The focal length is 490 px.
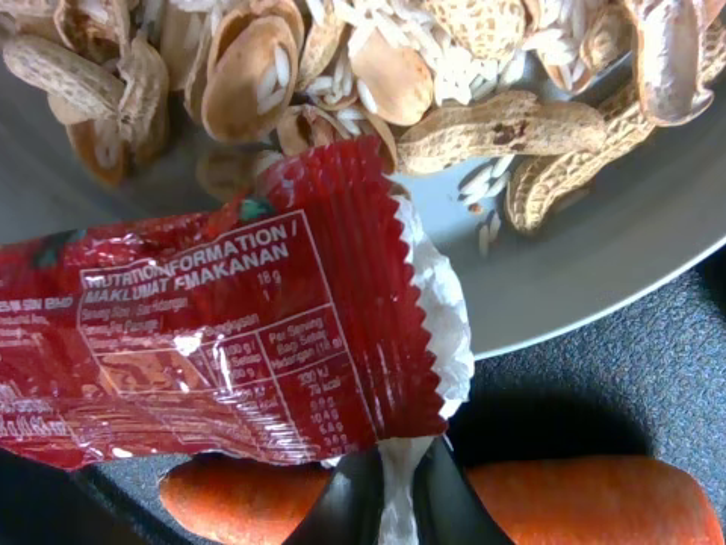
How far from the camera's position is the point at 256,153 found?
0.097 metres

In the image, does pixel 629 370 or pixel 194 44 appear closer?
pixel 194 44

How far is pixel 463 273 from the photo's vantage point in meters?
0.102

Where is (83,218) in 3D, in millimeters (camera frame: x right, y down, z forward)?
(-59, -11, 110)

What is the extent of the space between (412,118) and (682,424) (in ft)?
0.312

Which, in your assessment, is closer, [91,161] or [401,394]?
[401,394]

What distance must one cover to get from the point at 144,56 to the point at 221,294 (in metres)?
0.045

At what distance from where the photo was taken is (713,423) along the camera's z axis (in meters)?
0.108

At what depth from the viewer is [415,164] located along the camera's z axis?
0.091 m

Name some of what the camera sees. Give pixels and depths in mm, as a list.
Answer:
- red wrapper [191,348]: 70 mm
- plate [601,227]: 90 mm

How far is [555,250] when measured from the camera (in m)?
0.093

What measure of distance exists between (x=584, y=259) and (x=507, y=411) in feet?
0.149

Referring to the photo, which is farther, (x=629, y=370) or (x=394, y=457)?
(x=629, y=370)

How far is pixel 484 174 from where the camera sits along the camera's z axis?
9.5 centimetres

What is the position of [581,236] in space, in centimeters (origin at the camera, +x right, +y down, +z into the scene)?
(4.2, -0.7, 9.1)

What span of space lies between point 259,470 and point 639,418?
89 millimetres

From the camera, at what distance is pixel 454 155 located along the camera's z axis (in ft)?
0.292

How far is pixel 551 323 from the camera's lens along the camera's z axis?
8.6 centimetres
